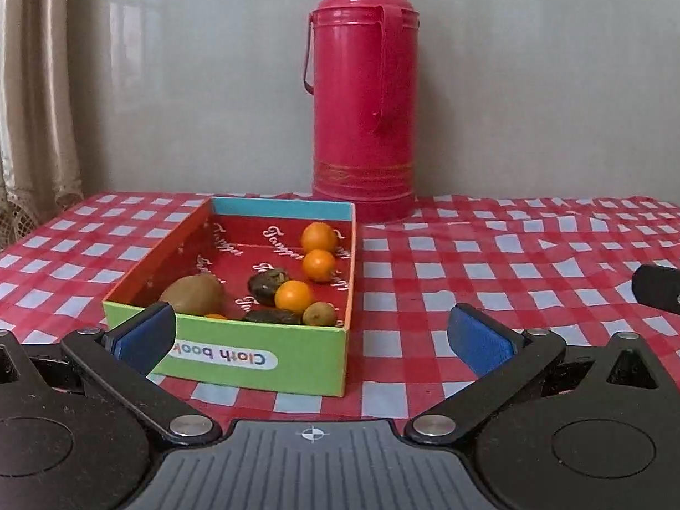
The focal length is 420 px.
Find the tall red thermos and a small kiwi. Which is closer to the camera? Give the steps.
Tall red thermos: at (364, 90), depth ~ 49.9 cm
Small kiwi: at (319, 314), depth ~ 30.9 cm
Comparison: 30.9 < 49.9
Answer: small kiwi
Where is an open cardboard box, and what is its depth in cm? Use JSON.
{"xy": [258, 364], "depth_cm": 24.9}
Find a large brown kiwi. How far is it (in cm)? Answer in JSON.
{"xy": [193, 295], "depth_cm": 29.2}
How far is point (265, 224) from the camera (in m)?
0.475
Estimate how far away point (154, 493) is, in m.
0.043
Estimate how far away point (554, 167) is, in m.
0.653
